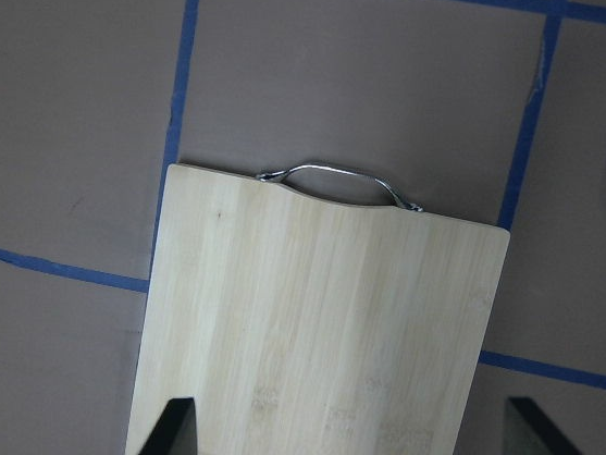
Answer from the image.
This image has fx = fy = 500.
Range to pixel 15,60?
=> approximately 0.376 m
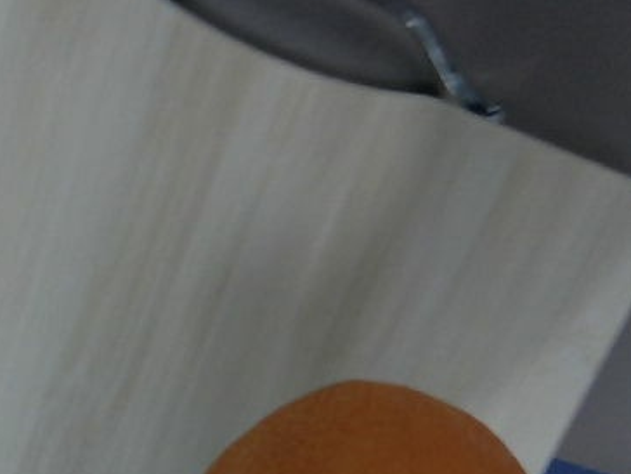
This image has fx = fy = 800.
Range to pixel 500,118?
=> approximately 0.249 m
